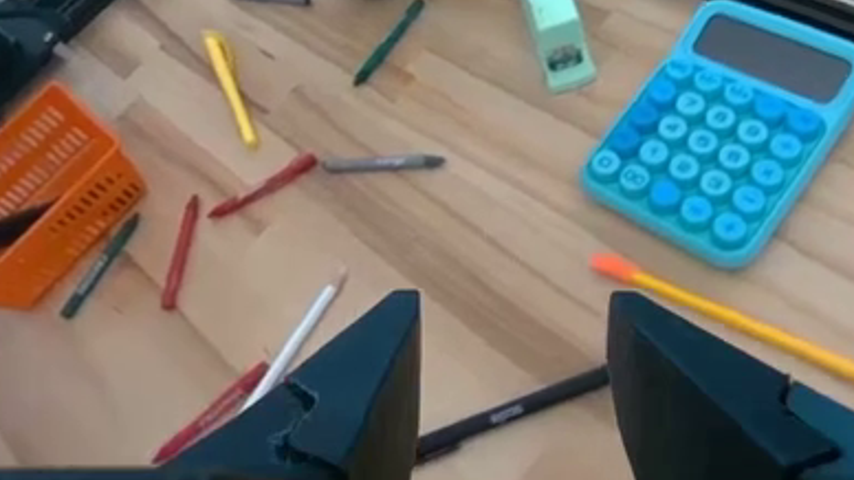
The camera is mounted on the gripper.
Between the blue calculator at (x=703, y=166) and the orange bin at (x=51, y=157), how far is it, in cm?
Approximately 49.1 centimeters
What depth does the camera see the blue calculator at, in cm?
Approximately 40.6 centimeters
I'm wondering whether the blue calculator is less wide than 8 centimeters.
No
Camera-wise, the black pen at (x=439, y=443) or the orange bin at (x=51, y=157), which is closer?
The black pen
